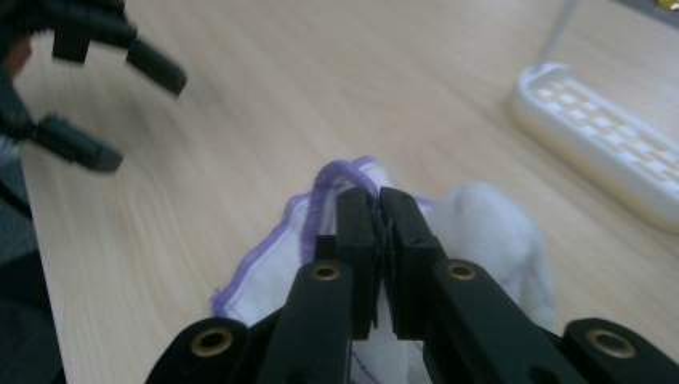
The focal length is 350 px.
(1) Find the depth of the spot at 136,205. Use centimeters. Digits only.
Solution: 23.6
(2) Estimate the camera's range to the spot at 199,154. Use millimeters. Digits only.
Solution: 261
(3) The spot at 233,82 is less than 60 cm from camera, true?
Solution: Yes.
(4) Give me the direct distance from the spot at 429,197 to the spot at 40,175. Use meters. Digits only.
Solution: 0.277
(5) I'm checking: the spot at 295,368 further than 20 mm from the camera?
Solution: Yes.
